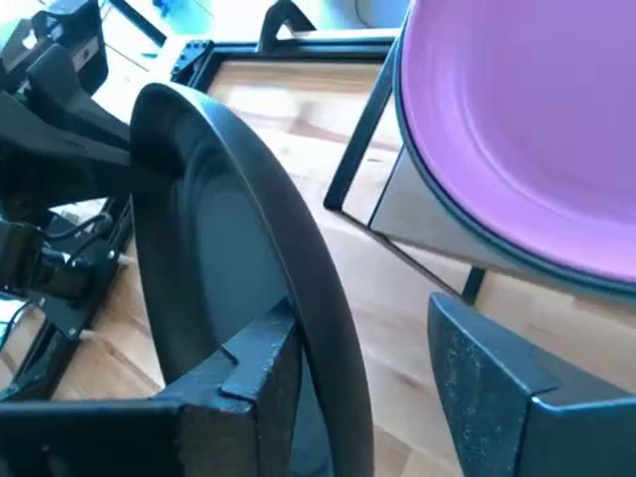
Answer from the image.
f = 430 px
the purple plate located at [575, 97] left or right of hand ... right
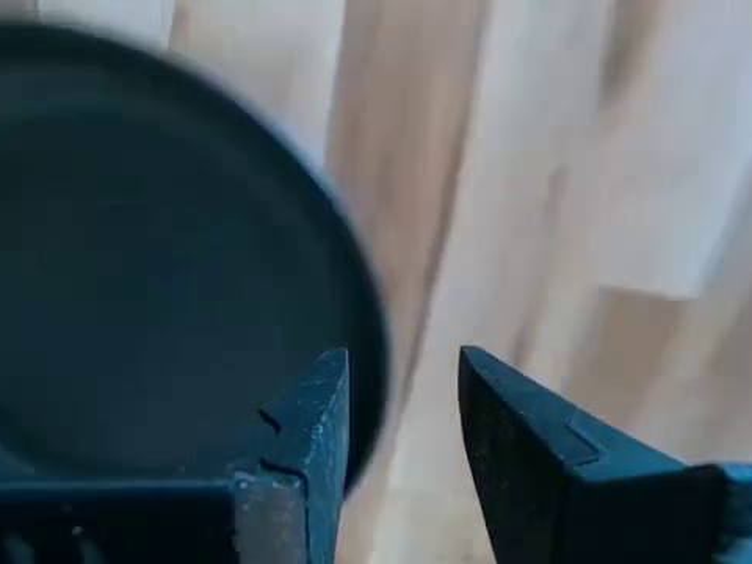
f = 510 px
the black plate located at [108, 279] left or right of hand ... left
